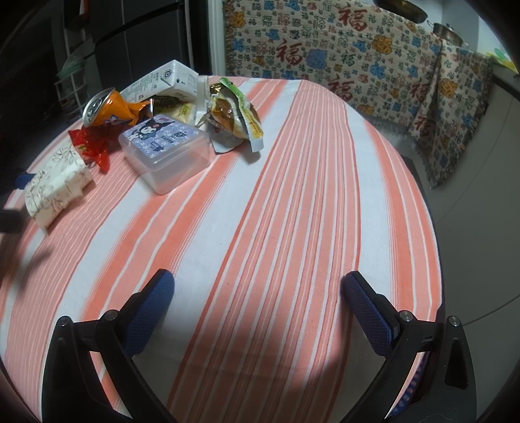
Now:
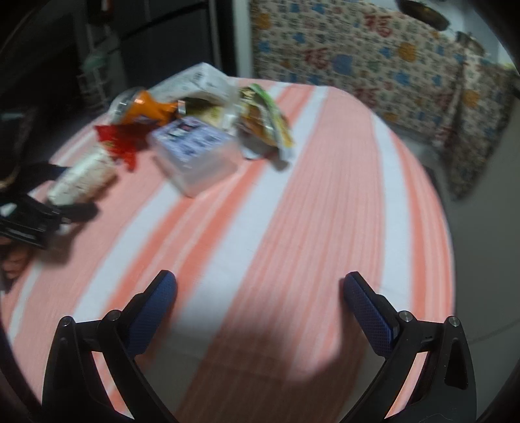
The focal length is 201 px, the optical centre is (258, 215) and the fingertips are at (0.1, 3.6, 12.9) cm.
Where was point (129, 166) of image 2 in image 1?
[100, 167]
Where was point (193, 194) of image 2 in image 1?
[163, 191]
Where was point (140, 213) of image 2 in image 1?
[112, 214]
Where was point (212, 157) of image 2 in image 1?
[181, 152]
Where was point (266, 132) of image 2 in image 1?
[236, 125]
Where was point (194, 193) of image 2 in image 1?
[165, 190]
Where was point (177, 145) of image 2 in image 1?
[146, 143]
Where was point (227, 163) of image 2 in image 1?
[197, 158]
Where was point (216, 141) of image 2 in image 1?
[184, 136]
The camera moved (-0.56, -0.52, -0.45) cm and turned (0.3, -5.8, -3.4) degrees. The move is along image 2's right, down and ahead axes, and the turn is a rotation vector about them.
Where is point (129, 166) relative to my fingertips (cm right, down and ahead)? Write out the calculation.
Same point in image 1: (100, 167)
Lens distortion: too large to triangulate
Depth by eye ≈ 18.4 cm
Right of the camera ≈ -14.3 cm
Down from the camera ≈ -5.4 cm
Offset = (right, down, depth) - fingertips = (-14.3, -5.4, 18.4) - (0.1, 3.6, 12.9) = (-14.4, -9.0, 5.5) cm
Between the fingers? no
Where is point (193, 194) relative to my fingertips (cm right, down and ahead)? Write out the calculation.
Same point in image 1: (163, 191)
Lens distortion: small
Without the rotation = (163, 191) rotated by (-0.3, 5.8, 3.4) degrees = (188, 188)
Disparity in y = 188 - 194 = -6 px, too small to triangulate
Depth by eye ≈ 16.1 cm
Right of the camera ≈ -5.4 cm
Down from the camera ≈ -1.7 cm
Offset = (right, down, depth) - fingertips = (-5.4, -1.7, 16.1) - (0.1, 3.6, 12.9) = (-5.5, -5.3, 3.2) cm
Between the fingers? no
